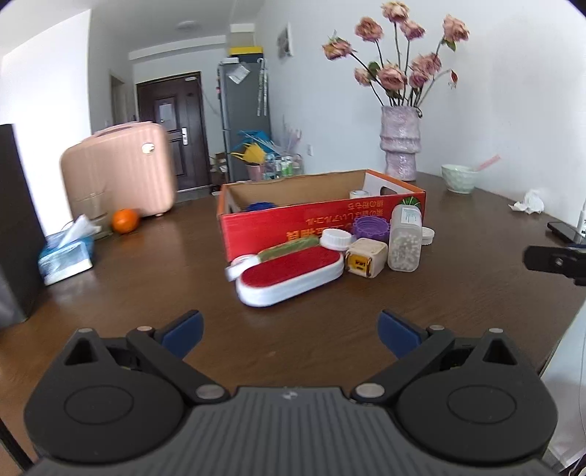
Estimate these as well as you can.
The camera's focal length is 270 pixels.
For this photo, is the green bowl at (459,177) or the beige cube at (366,256) closer to the camera? Reply in plain English.

Going with the beige cube.

How much farther from the viewer is the red cardboard box at (322,216) than the red-and-white lint brush at (289,272) (cm)? Reply in plain English.

by 9.0 centimetres

what depth is the point at (59,226) at
Report lengths in cm. Reply in plain English.

Roughly 217.0 centimetres from the viewpoint.

How far from the camera would you say the point at (500,282) is (cm)? Reply in plain English.

Roughly 27.4 centimetres from the viewpoint.

